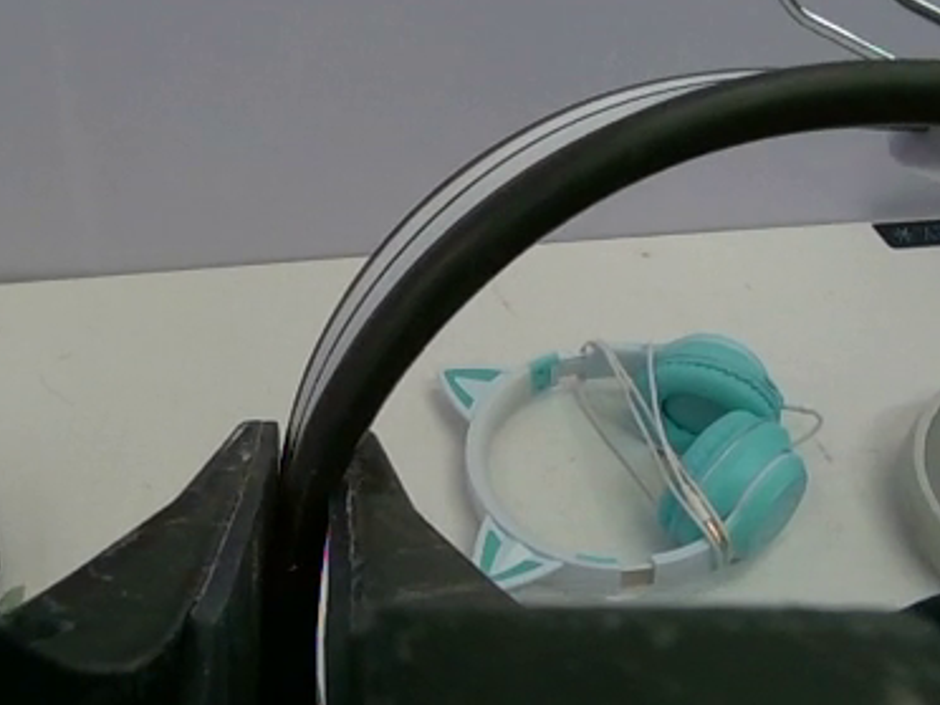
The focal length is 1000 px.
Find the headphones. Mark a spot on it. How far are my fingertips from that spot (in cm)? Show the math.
Where the fingertips would meet: pixel (309, 449), depth ~ 14.9 cm
Headphones: pixel (703, 397), depth ~ 59.3 cm
Ahead = object depth - fingertip depth = 59.3 - 14.9 = 44.4 cm
Right of the fingertips ~ 22.0 cm
Down from the fingertips ~ 1.9 cm
Distance = sqrt(ahead**2 + right**2 + down**2) = sqrt(44.4**2 + 22.0**2 + 1.9**2) = 49.6 cm
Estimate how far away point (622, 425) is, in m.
0.65
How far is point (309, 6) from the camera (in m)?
0.63
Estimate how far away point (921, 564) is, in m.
0.58
